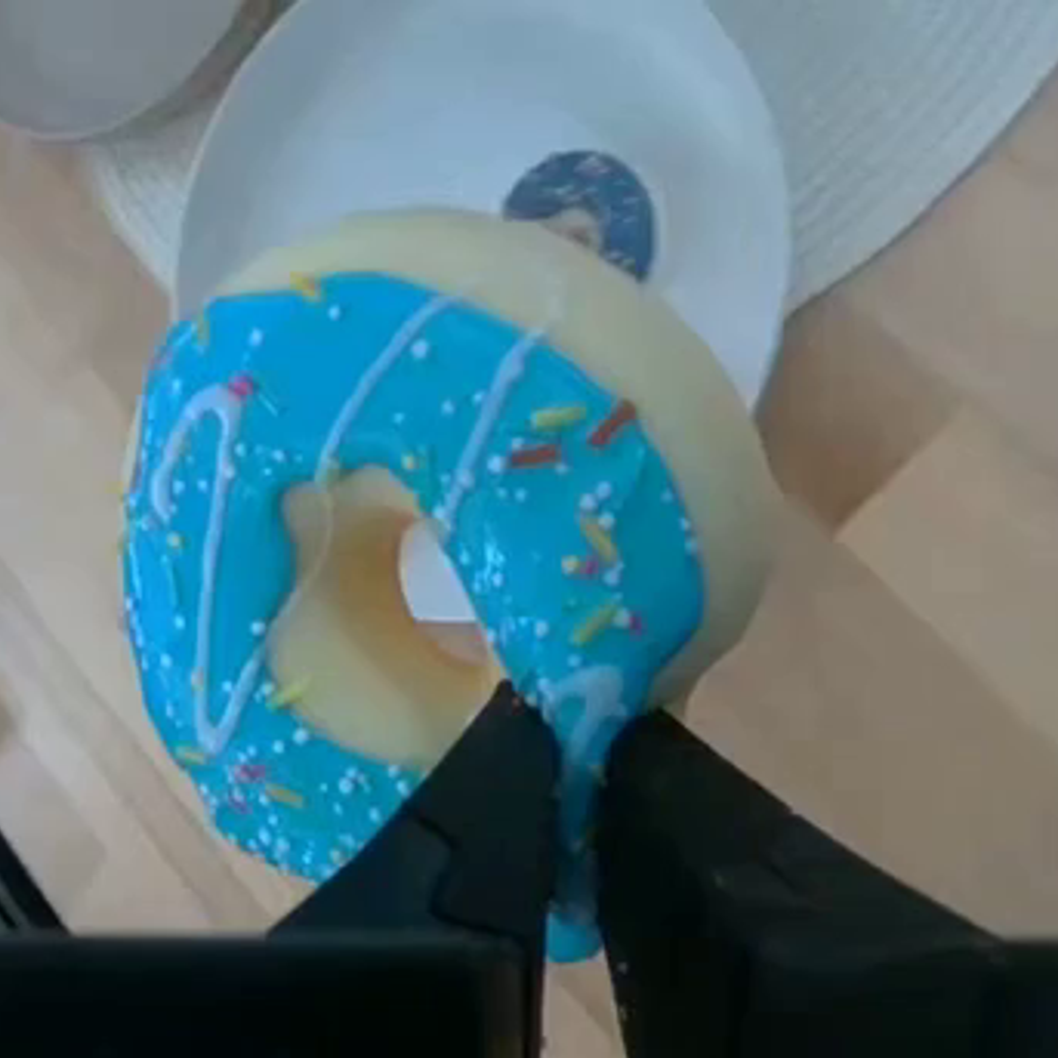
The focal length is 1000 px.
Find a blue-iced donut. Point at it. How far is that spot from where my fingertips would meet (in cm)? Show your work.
Where the fingertips would meet: pixel (582, 723), depth ≈ 10.9 cm
Blue-iced donut: pixel (436, 374), depth ≈ 9.2 cm
Ahead = object depth - fingertip depth = 9.2 - 10.9 = -1.7 cm
Right of the fingertips ≈ -1.5 cm
Down from the fingertips ≈ -3.5 cm
Distance = √(ahead² + right² + down²) = √((-1.7)² + (-1.5)² + (-3.5)²) = 4.2 cm
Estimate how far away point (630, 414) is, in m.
0.088
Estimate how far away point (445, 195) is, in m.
0.303
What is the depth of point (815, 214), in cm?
25.9
